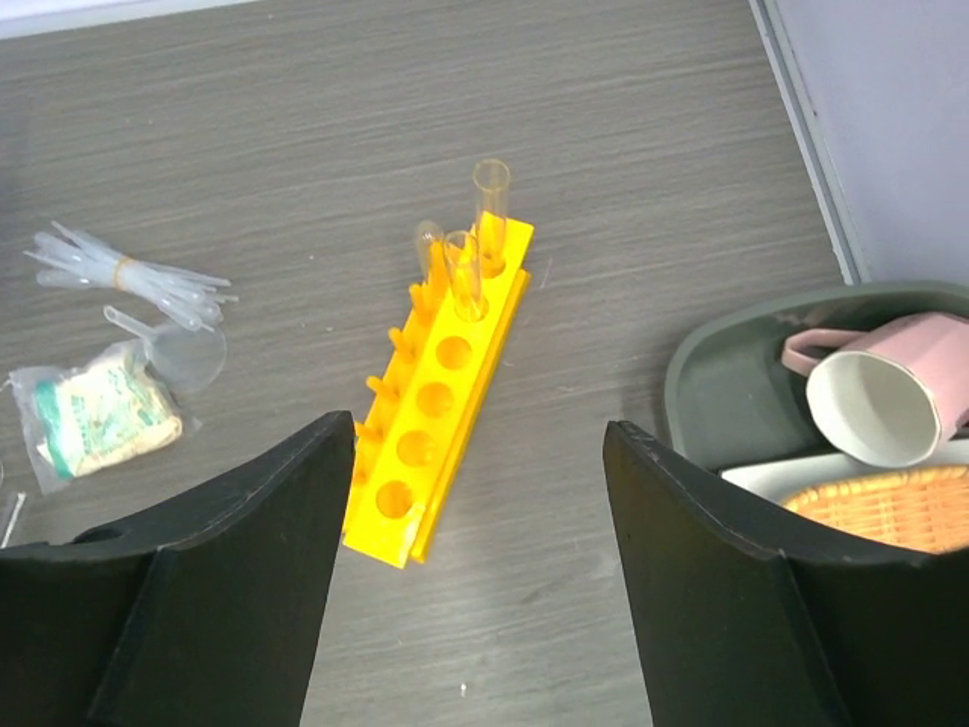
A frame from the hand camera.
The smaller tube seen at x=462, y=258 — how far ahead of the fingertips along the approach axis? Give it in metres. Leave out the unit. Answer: 0.196
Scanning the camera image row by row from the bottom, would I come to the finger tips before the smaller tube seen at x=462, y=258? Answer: yes
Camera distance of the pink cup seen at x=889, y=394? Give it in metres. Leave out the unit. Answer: 0.388
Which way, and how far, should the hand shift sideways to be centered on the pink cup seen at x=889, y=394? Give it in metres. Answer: 0.268 right
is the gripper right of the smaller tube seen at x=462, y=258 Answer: yes
